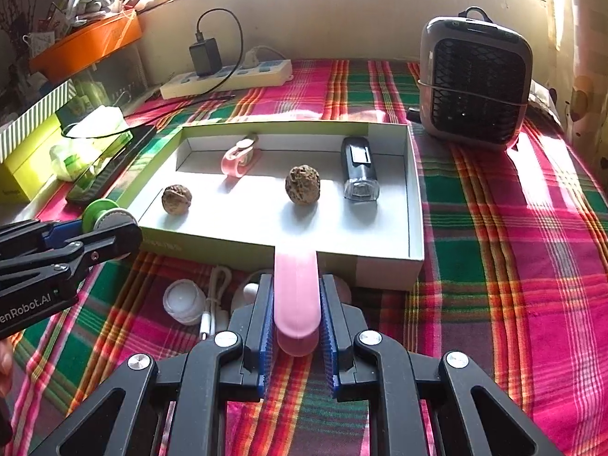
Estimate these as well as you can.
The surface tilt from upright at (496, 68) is 7 degrees.
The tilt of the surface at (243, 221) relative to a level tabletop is 0 degrees.
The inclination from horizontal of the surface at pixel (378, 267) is 89 degrees.
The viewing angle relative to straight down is 41 degrees.
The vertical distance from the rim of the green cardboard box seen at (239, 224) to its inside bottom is 3.5 centimetres.
